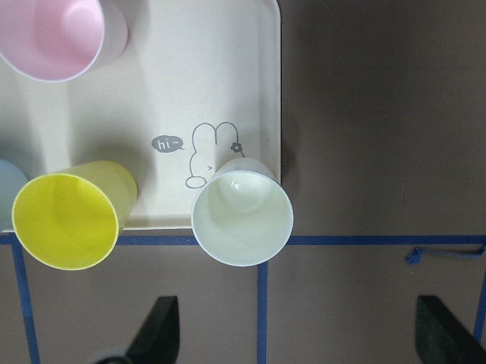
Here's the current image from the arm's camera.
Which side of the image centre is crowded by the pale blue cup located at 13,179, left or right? left
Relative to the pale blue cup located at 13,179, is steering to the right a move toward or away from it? away from
